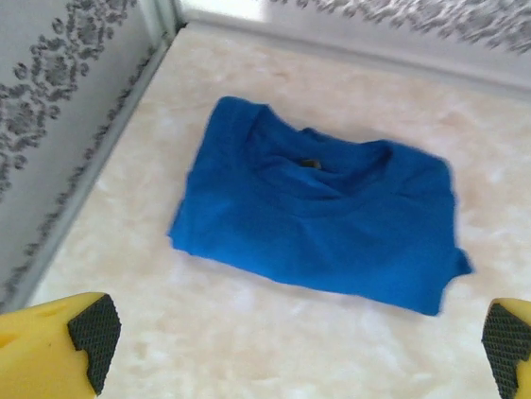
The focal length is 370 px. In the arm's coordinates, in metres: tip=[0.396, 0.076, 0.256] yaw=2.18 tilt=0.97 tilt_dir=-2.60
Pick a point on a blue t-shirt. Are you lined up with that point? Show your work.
Blue t-shirt: pixel (316, 218)
Spot straight below the gripper: (270, 366)
Error right in the image ~ 0.035 m
Error up in the image ~ 0.112 m
Image right, in the arm's axes = (cos(yaw), sin(yaw)) = (cos(2.18), sin(2.18)) = (-0.572, 0.820)
Image up, in the arm's axes = (-sin(yaw), cos(yaw)) = (-0.820, -0.572)
Move = error right * image right + error up * image up = 0.035 * (-0.572, 0.820) + 0.112 * (-0.820, -0.572) = (-0.112, -0.035) m
Target = tip + move = (0.396, 0.076) + (-0.112, -0.035) = (0.284, 0.041) m
Distance to move = sqrt((-0.112)**2 + (-0.035)**2) = 0.117 m
Lined up (within 0.02 m)? 0.117 >= 0.02, so no
